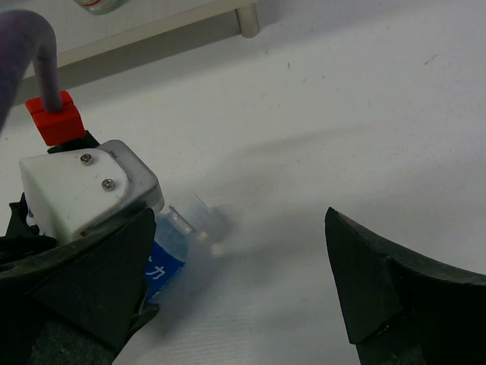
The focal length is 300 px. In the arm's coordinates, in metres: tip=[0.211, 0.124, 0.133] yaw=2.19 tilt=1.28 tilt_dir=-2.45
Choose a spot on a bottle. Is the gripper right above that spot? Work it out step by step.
Bottle: pixel (187, 222)
Where the gripper would land: (275, 256)
Error right in the image ≈ -0.085 m
Error up in the image ≈ 0.034 m
Image right, in the arm's axes = (cos(yaw), sin(yaw)) = (cos(2.19), sin(2.19)) = (-0.580, 0.814)
Image up, in the arm's axes = (-sin(yaw), cos(yaw)) = (-0.814, -0.580)
Move = error right × image right + error up × image up = -0.085 × (-0.580, 0.814) + 0.034 × (-0.814, -0.580) = (0.022, -0.089) m
Target = tip + move = (0.211, 0.124) + (0.022, -0.089) = (0.233, 0.035) m
Distance to move = √(0.022² + (-0.089)²) = 0.092 m
Lined up (within 0.02 m)? 0.092 ≥ 0.02, so no
